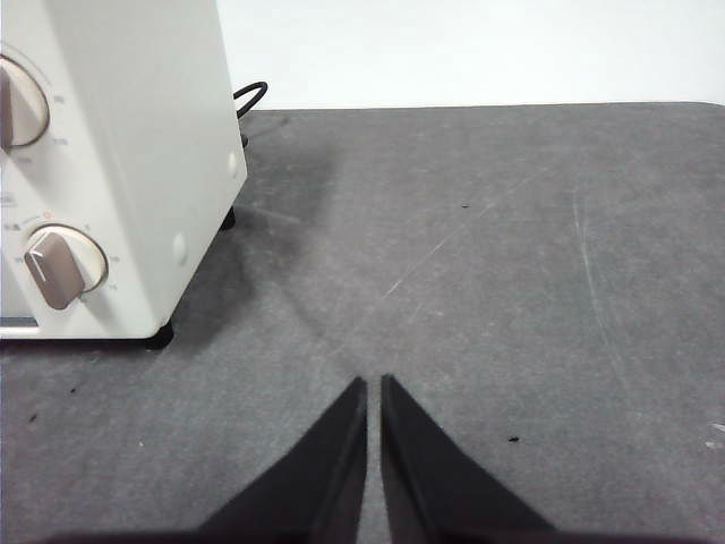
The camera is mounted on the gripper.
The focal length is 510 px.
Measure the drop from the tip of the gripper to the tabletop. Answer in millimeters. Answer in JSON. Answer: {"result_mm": 113}
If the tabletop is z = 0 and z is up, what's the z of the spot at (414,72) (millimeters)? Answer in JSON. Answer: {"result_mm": 44}
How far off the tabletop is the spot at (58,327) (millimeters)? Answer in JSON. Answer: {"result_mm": 35}
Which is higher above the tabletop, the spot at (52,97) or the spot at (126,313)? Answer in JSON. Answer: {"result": "spot at (52,97)"}
